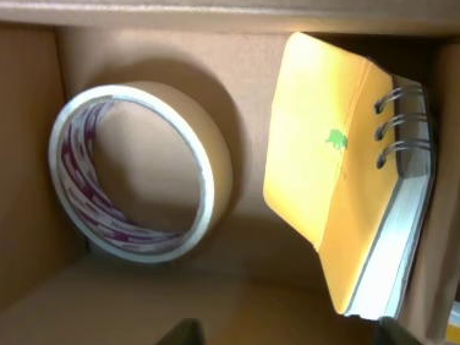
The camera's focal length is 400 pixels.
Grasp planning: width of the cream tape roll at pixel (147, 246)? Tell me briefly.
8.6 cm, roughly.
Guess how far the box at pixel (33, 315) is from the lens. Tell me briefly.
Its depth is about 18.9 cm.
